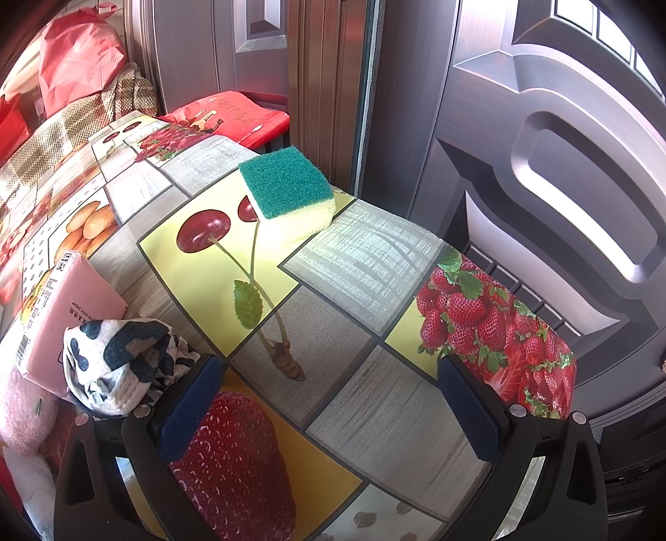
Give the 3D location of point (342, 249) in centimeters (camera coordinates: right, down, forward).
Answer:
(0.7, -1.9, 14.4)

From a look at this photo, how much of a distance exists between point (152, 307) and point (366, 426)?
130 millimetres

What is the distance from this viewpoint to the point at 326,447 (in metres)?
0.09

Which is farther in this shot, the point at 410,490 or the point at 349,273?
the point at 349,273

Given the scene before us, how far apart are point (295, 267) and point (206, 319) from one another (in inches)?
2.16

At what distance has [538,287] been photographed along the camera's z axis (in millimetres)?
322

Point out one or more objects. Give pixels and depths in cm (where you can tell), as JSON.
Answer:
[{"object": "sponge", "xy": [291, 195], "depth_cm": 12.8}, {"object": "black-and-white spotted cloth", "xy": [124, 358]}, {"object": "glossy fruit-print tablecloth", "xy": [354, 324], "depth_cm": 12.0}]

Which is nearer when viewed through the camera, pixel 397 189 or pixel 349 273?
pixel 349 273

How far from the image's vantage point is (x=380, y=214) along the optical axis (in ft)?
0.52

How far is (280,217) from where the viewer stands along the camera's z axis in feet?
0.41

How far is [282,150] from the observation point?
0.495ft

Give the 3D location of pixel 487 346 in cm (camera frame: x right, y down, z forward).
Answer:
(8.2, 3.3, 11.3)

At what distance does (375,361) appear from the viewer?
0.11m

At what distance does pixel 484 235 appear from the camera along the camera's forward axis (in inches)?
14.19

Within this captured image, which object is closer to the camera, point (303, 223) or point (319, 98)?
point (303, 223)

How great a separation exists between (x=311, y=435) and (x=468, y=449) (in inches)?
2.86

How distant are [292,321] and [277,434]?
53mm

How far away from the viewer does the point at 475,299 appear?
127mm
